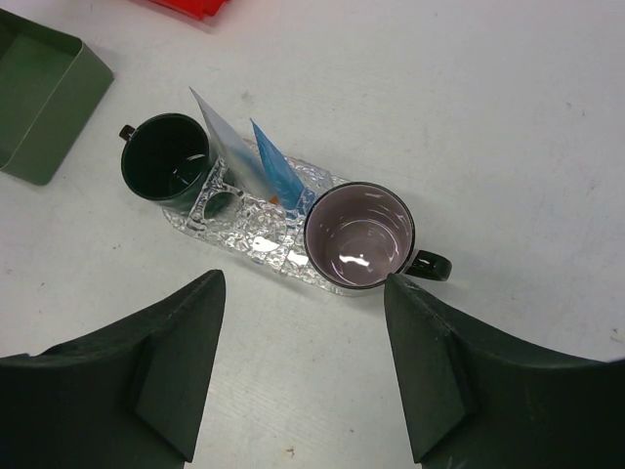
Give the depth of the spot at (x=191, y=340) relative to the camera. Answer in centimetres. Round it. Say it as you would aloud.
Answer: Eleven centimetres.
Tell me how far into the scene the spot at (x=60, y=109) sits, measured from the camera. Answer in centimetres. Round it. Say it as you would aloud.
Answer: Forty-five centimetres.
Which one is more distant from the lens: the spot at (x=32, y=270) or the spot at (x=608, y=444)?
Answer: The spot at (x=32, y=270).
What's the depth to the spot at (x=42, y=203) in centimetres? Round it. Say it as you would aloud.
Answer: Forty-eight centimetres.
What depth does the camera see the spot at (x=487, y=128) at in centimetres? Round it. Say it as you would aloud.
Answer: Forty centimetres.
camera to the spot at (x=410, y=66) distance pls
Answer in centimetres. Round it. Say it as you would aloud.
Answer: Forty-four centimetres.
